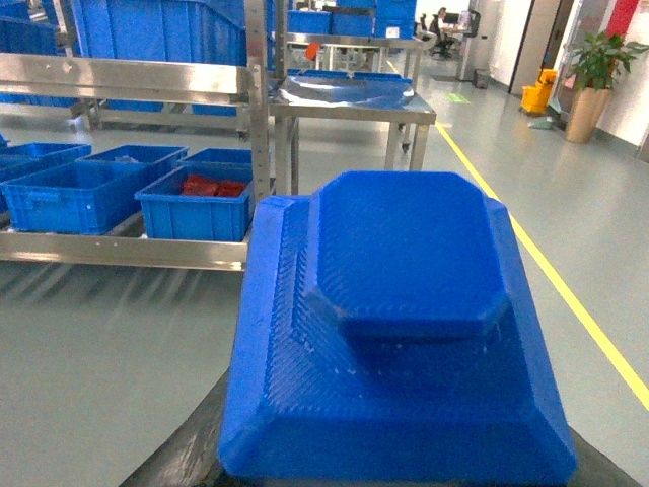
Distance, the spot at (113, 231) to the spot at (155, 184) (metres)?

about 0.22 m

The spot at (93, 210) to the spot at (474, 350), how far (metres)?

about 1.56 m

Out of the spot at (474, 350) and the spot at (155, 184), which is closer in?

the spot at (474, 350)

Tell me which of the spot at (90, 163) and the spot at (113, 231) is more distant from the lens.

the spot at (90, 163)

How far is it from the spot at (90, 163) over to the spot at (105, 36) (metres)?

about 0.80 m

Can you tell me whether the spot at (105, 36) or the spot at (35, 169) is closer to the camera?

the spot at (105, 36)

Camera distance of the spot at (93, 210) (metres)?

about 1.38 m

